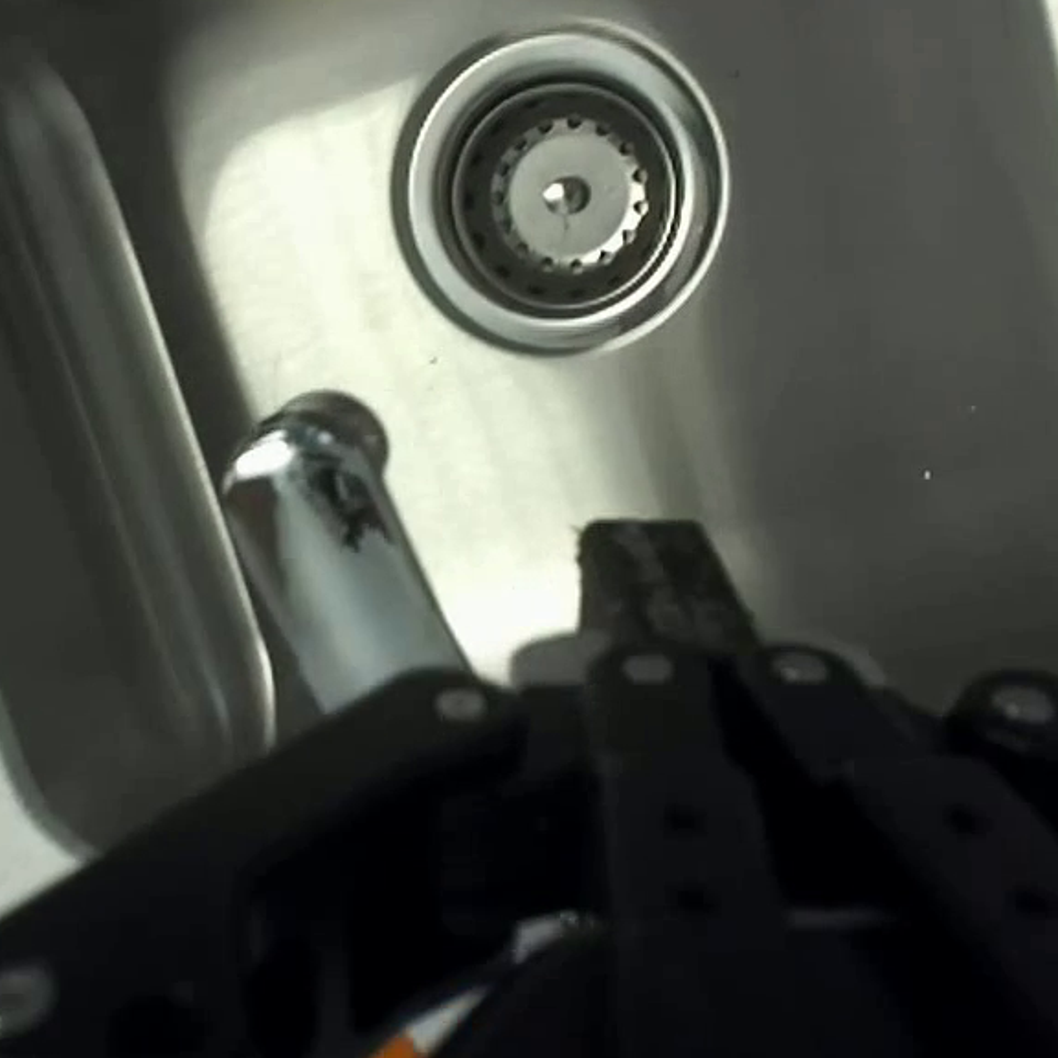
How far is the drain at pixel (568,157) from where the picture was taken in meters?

About 0.502 metres.

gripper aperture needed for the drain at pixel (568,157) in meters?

About 0.118 metres.

